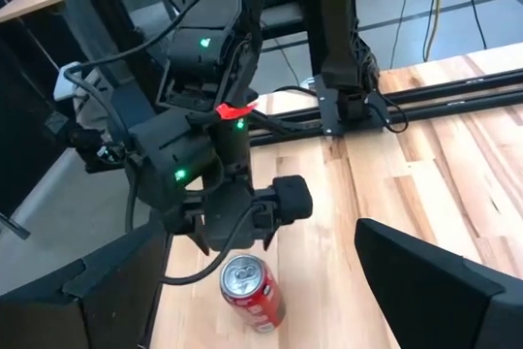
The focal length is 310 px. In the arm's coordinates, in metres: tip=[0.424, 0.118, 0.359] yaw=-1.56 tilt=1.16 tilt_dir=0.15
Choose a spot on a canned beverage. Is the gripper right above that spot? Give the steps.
Canned beverage: at (248, 284)
Going straight down, the gripper lands: below the image
Error right in the image ≈ -0.067 m
Error up in the image ≈ 0.100 m
Image right, in the arm's axes = (cos(yaw), sin(yaw)) = (cos(-1.56), sin(-1.56)) = (0.011, -1.000)
Image up, in the arm's axes = (-sin(yaw), cos(yaw)) = (1.000, 0.011)
Move = error right × image right + error up × image up = -0.067 × (0.011, -1.000) + 0.100 × (1.000, 0.011) = (0.099, 0.068) m
Target = tip + move = (0.424, 0.118) + (0.099, 0.068) = (0.523, 0.186) m
Length of the move = √(0.099² + 0.068²) = 0.120 m
Lined up (within 0.02 m)? 0.120 ≥ 0.02, so no
